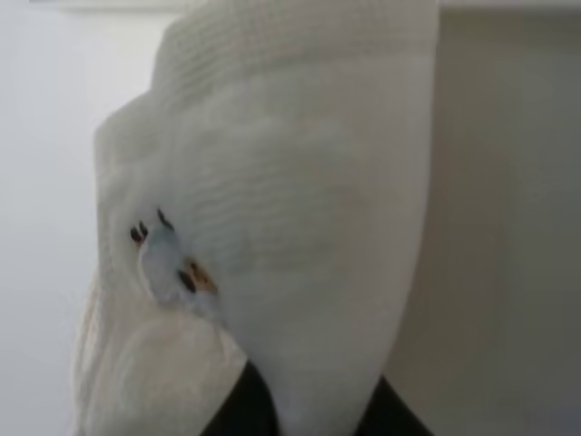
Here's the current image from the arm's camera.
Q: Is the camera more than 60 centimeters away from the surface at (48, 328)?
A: no
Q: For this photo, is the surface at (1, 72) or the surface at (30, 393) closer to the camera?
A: It's the surface at (1, 72).
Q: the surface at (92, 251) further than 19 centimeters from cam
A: yes
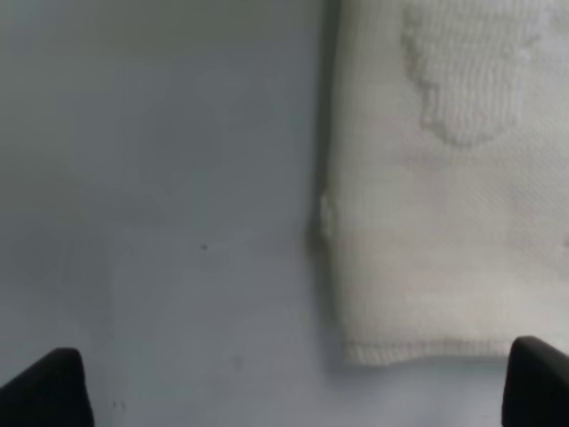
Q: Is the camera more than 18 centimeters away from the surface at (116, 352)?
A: no
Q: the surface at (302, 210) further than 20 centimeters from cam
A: no
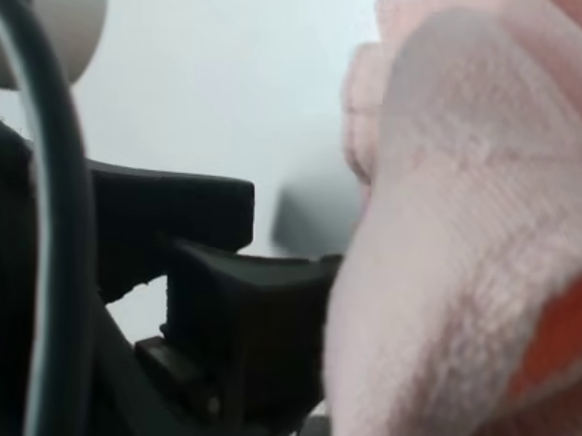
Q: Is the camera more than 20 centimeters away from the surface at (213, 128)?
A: yes
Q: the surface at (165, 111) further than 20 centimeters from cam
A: yes
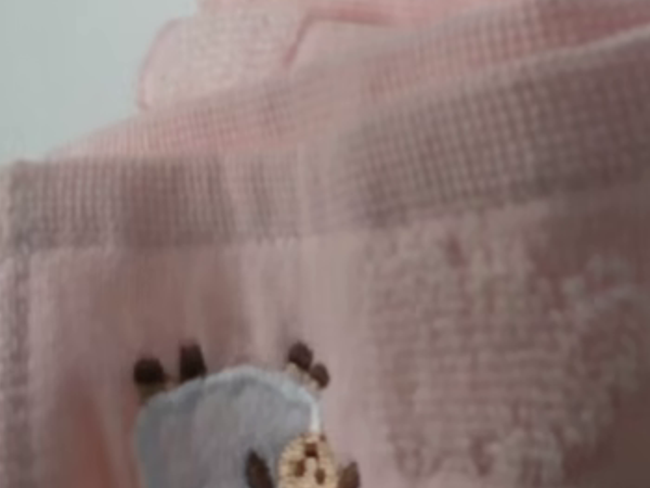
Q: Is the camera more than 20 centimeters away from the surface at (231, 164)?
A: no
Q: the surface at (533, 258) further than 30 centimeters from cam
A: no
